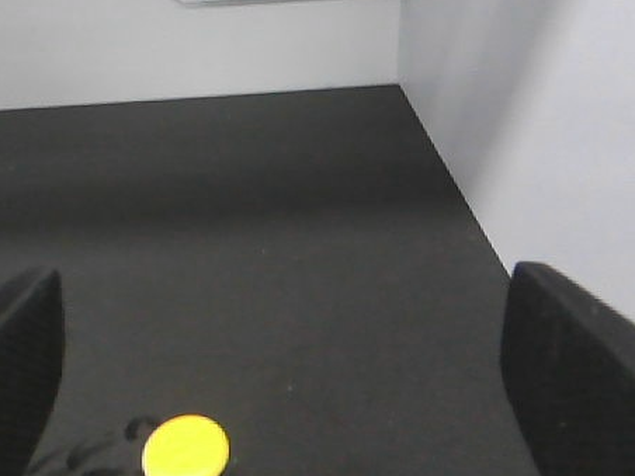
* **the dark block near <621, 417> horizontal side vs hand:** right
